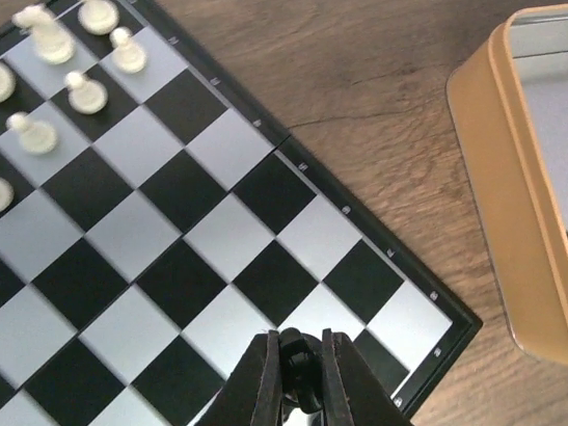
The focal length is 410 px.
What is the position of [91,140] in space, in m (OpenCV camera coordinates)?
(-0.095, -0.036, 0.203)

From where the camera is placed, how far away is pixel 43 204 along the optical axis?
7.69 inches

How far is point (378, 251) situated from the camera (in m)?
0.209

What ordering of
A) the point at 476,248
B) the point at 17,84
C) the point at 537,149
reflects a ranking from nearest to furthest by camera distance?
the point at 537,149 < the point at 17,84 < the point at 476,248

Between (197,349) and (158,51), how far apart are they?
153 mm

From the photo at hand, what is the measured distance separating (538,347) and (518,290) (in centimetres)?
3.1

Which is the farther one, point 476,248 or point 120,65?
point 476,248

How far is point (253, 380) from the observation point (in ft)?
0.226

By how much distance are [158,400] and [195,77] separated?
0.159 metres

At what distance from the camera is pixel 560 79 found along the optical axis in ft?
0.837

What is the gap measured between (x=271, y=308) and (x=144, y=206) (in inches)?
3.11

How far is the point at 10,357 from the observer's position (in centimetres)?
18.2

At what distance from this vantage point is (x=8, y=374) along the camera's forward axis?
0.595 feet

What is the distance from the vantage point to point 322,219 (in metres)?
0.209

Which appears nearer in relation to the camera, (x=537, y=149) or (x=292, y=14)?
(x=537, y=149)

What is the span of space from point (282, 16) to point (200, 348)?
0.194m

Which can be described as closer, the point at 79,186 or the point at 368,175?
the point at 79,186

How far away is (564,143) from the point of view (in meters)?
0.247

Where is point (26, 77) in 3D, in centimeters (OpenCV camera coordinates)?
(-12.8, -6.7, 20.5)

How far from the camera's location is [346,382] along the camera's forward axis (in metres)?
0.067

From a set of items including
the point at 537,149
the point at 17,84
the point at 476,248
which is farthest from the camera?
the point at 476,248

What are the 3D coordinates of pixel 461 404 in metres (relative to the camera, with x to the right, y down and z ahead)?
(0.096, 0.104, 0.216)

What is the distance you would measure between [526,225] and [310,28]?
0.543 ft
